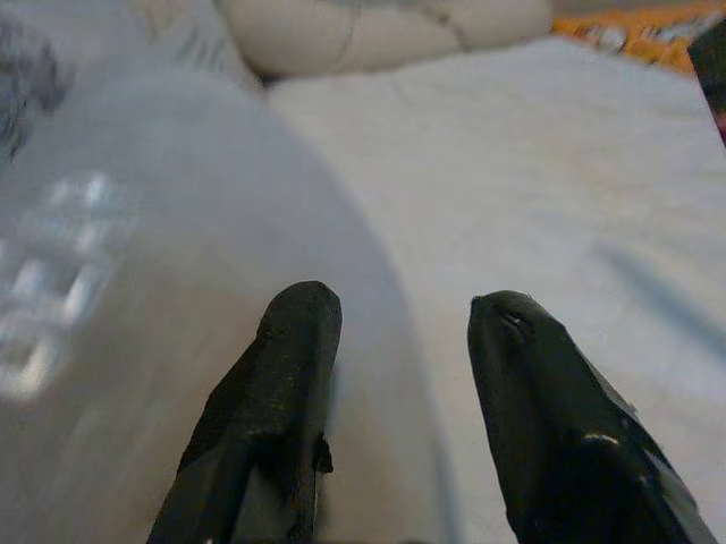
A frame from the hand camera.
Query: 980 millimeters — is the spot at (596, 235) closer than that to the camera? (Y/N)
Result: Y
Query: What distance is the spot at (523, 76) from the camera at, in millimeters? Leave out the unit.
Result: 883
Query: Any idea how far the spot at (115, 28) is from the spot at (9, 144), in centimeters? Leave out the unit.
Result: 22.2
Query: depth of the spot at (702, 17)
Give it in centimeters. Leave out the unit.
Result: 103.1
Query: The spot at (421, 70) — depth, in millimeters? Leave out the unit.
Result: 960
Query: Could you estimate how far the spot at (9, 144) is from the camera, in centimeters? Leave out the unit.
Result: 24.7
